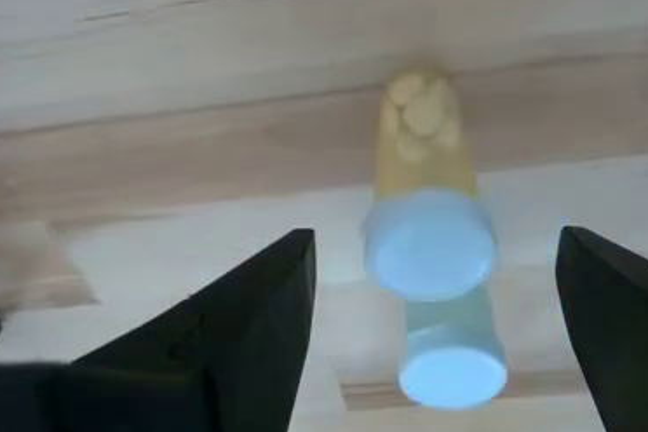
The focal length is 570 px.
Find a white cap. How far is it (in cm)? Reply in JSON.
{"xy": [427, 229], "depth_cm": 11.9}
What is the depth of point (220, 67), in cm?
15.7
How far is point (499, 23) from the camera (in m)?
0.150
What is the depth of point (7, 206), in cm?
18.7
